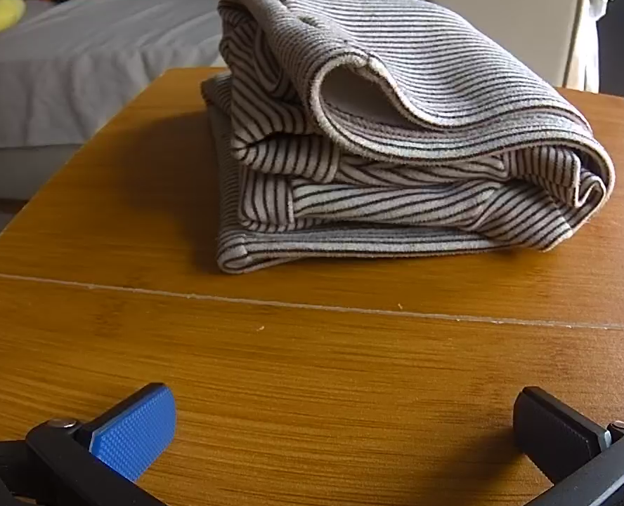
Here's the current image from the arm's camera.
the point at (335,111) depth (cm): 17.3
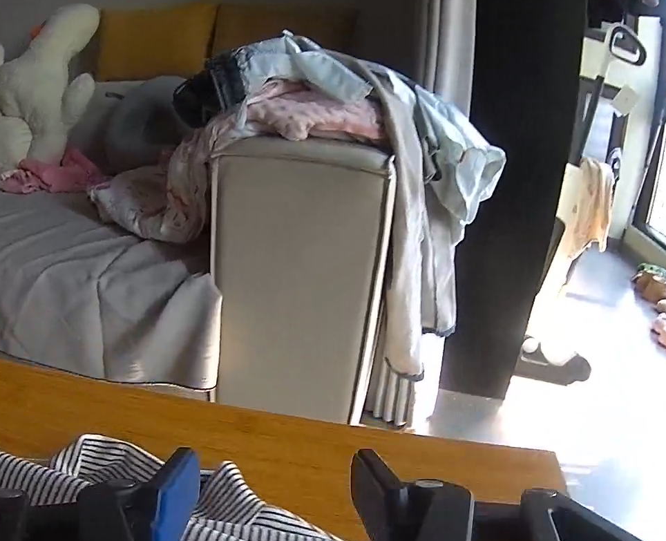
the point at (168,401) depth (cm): 33.1
